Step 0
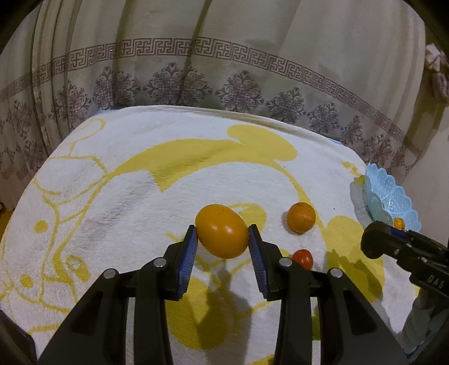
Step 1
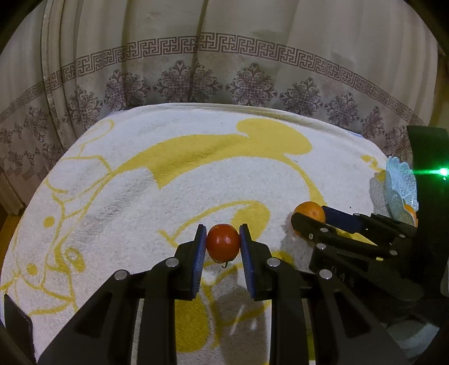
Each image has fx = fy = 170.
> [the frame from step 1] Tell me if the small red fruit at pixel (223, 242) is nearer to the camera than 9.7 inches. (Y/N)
Y
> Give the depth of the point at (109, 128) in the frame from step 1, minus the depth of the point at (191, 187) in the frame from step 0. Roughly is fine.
3 inches
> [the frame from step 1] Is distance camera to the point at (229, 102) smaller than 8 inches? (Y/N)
N
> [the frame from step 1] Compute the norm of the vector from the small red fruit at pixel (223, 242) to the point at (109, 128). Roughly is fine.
13 inches
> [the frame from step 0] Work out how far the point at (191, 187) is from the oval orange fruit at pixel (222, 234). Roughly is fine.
5 inches
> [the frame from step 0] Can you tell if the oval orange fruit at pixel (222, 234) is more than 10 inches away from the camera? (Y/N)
N
